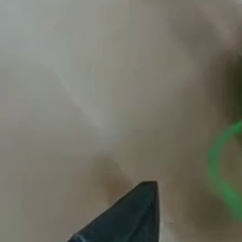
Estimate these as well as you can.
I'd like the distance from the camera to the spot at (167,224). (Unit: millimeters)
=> 116 mm
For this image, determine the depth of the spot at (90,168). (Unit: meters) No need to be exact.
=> 0.12 m
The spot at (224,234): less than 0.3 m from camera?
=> Yep
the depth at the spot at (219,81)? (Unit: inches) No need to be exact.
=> 5 in
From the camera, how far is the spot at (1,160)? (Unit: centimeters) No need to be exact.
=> 12 cm
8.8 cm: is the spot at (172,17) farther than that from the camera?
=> Yep
